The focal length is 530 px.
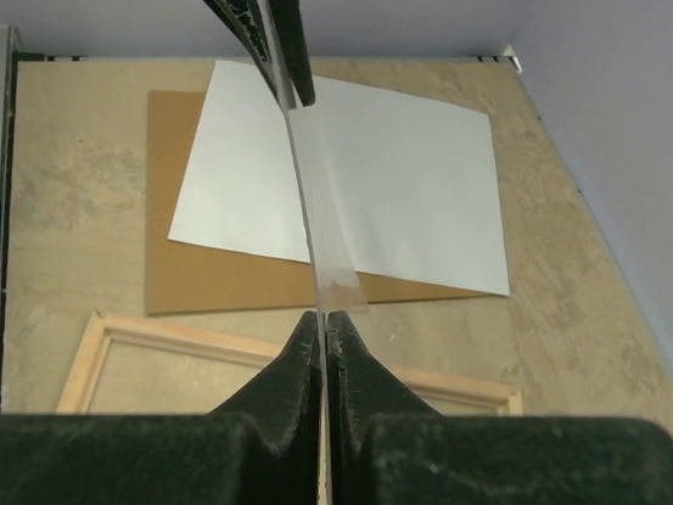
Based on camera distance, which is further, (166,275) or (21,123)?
(21,123)

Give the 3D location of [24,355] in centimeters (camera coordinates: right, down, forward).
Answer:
(-28.9, 9.6, 48.0)

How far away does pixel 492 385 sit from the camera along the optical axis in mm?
557

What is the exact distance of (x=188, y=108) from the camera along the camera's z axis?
662 mm

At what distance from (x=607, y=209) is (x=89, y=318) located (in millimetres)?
654

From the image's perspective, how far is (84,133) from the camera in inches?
24.24

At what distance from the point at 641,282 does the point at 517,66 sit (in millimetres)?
403

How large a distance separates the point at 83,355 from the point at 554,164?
25.54 inches

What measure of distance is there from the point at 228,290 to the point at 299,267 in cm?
8.3

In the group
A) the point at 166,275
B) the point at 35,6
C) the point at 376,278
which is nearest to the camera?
the point at 166,275

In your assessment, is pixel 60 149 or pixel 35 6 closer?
pixel 60 149

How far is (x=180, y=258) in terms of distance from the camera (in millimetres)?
559

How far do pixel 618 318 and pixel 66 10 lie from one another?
0.78 meters

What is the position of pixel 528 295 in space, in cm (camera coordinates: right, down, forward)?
(23.0, 5.1, 63.5)

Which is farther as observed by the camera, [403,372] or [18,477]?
[403,372]

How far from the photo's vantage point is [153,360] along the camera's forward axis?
503 mm

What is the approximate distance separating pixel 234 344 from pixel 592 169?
548 millimetres

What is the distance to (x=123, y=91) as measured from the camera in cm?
65.8

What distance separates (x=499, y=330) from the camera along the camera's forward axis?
0.60m

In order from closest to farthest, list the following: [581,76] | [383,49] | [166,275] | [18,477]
[18,477]
[166,275]
[581,76]
[383,49]

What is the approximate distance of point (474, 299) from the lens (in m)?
0.61

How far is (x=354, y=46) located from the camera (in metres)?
0.81

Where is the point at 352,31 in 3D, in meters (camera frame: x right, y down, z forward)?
(0.023, -0.326, 0.787)
